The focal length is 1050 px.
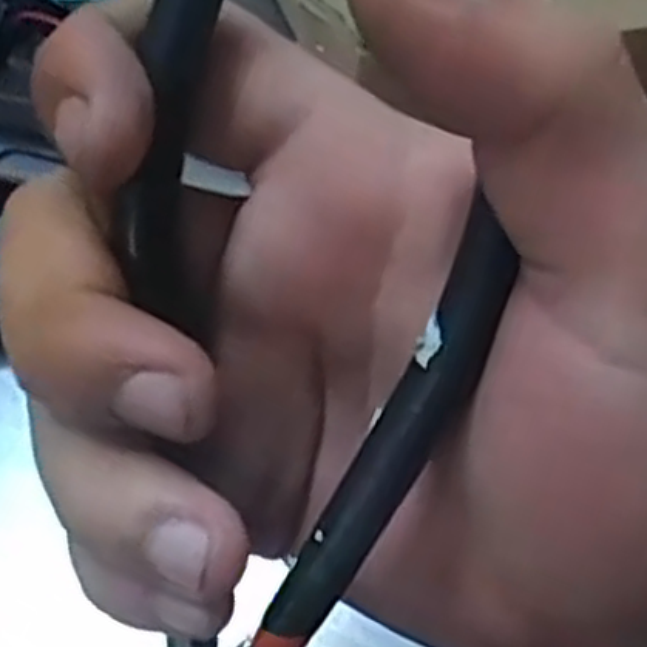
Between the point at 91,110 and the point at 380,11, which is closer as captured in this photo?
the point at 380,11

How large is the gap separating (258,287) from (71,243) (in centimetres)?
3.0

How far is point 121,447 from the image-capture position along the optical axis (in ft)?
0.501

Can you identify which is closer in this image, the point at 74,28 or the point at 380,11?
the point at 380,11

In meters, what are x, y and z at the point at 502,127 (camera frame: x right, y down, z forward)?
(0.022, -0.024, 0.127)

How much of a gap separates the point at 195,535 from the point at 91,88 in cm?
6.2

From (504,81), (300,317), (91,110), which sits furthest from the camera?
(300,317)

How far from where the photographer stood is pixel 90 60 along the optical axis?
0.146 metres

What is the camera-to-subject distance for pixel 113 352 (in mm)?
145

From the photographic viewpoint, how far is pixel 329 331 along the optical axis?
16.9 centimetres

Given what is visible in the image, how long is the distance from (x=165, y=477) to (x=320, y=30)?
224 millimetres

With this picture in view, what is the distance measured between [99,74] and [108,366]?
0.039 meters

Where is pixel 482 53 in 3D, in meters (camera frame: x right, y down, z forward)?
(0.018, -0.031, 0.122)

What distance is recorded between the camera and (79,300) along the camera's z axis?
0.484ft

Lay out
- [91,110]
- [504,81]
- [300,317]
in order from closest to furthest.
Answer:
[504,81], [91,110], [300,317]

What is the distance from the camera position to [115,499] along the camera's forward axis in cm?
14.9

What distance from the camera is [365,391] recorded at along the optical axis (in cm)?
17.6

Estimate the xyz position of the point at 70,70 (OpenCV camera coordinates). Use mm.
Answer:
(-34, -34, 146)

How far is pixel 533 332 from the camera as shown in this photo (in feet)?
0.462

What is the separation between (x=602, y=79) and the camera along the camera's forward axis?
12.3 centimetres

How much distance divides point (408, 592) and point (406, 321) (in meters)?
0.051

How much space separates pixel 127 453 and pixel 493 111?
0.230 feet
